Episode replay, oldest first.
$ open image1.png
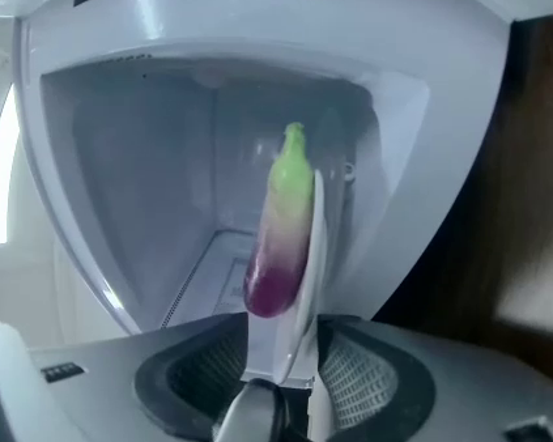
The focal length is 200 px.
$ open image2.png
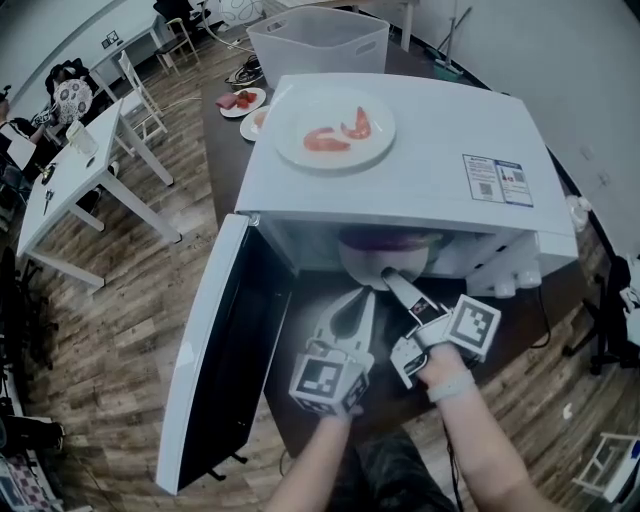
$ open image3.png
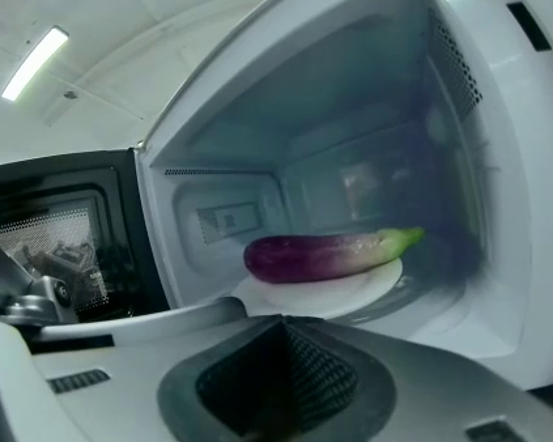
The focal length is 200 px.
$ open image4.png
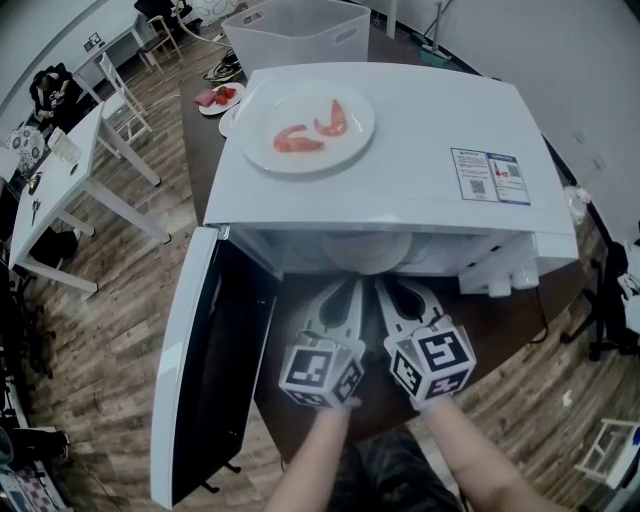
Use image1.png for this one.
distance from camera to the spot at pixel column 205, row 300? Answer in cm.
roughly 28.1 cm
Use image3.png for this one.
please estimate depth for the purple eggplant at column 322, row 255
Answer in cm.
roughly 15.3 cm
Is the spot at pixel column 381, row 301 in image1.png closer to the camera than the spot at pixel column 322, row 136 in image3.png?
yes
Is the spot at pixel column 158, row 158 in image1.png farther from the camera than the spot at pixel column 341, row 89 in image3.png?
yes
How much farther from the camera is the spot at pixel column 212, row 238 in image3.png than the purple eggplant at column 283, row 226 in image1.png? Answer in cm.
18.8 cm
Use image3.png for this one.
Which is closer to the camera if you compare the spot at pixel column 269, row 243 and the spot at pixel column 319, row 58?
the spot at pixel column 319, row 58
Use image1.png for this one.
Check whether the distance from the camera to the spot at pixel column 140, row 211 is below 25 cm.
yes
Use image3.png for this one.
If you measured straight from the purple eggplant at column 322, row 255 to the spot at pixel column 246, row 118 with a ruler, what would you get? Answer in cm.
roughly 13.7 cm
